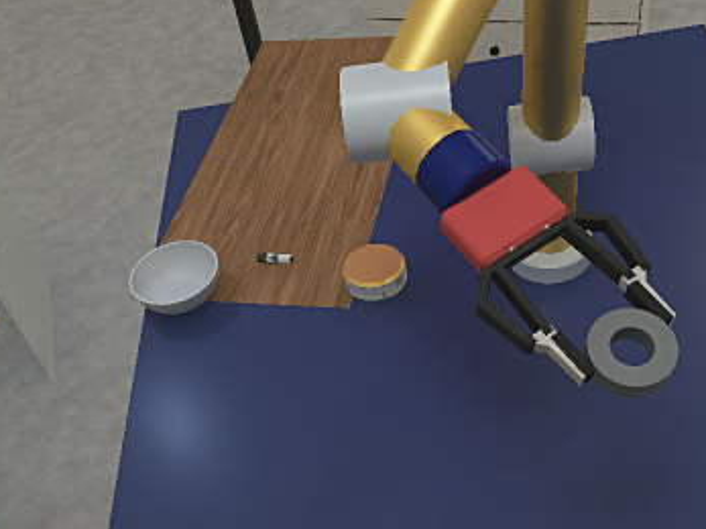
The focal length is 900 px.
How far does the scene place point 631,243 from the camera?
2.288 feet

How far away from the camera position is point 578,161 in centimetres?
106.2

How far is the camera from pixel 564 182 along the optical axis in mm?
1096

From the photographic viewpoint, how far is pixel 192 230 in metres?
1.380

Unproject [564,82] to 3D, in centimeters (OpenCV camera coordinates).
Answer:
(22.5, -19.1, 97.7)

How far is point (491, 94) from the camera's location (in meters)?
1.515

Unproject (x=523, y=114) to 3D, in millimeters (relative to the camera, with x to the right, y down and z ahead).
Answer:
(196, -169, 1051)

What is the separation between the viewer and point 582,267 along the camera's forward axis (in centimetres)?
117.7

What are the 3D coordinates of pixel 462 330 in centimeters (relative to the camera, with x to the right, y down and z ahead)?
(14.1, 8.6, 114.6)

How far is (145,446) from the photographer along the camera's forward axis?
3.568 feet

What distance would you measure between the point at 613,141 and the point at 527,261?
0.319 metres

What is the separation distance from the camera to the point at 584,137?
3.424 feet

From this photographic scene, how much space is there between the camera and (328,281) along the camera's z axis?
4.102ft
